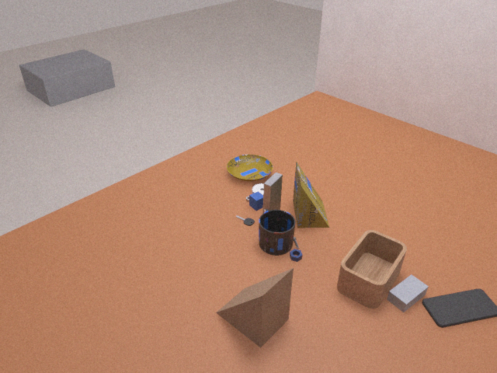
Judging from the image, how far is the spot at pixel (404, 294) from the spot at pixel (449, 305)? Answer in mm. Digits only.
92
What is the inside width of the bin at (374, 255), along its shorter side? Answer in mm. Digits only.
80
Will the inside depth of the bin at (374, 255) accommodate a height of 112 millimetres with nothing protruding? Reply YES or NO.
NO
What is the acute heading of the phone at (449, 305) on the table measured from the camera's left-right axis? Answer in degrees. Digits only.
13
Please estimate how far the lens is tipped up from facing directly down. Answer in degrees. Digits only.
54
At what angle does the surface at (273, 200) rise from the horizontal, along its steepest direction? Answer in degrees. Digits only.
90
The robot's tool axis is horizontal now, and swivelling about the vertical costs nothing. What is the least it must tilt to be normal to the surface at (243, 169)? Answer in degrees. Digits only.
90
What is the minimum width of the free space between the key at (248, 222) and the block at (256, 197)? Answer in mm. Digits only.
36
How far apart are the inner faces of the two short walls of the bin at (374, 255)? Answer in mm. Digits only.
133
